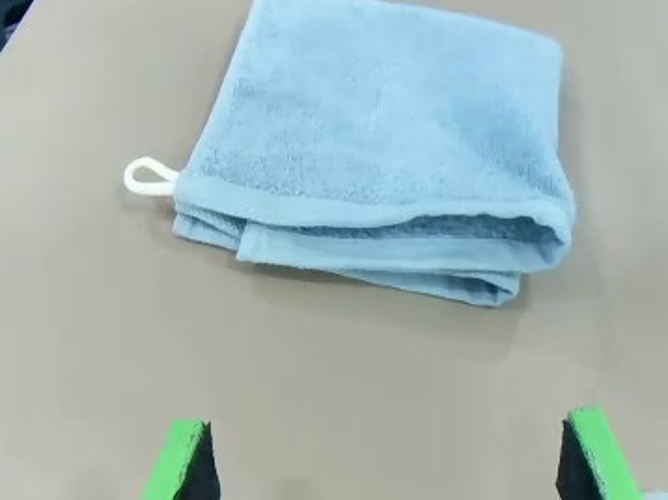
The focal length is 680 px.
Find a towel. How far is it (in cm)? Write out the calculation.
Location: (377, 146)
Edges: (213, 111), (564, 177)
Size in the image = sqrt((564 - 213)^2 + (177 - 111)^2) = 357 px
Physical size: about 18.8 cm
Distance from the camera = focal length * physical size / size in the image = 680 * 18.8 / 357 = 35.8 cm
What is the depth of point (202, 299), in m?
0.302
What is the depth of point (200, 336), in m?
0.293
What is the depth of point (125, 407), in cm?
27.2
